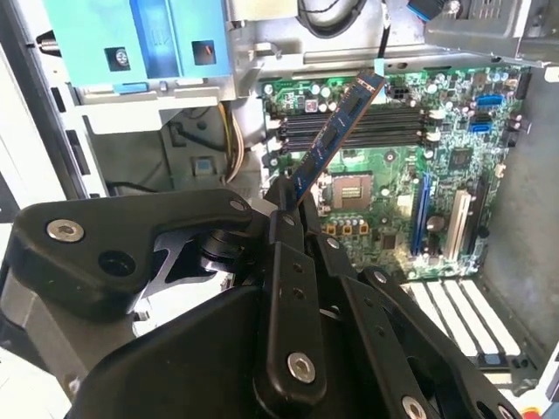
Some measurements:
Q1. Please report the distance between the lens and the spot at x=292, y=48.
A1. The estimated depth of the spot at x=292, y=48 from the camera is 31.7 cm.

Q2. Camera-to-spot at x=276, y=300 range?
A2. Seen from the camera, the spot at x=276, y=300 lies at a depth of 7.7 cm.

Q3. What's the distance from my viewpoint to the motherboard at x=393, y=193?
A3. From the lens, the motherboard at x=393, y=193 is about 37.1 cm away.

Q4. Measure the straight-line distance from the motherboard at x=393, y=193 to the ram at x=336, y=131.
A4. The vector from the motherboard at x=393, y=193 to the ram at x=336, y=131 has a length of 25.4 cm.

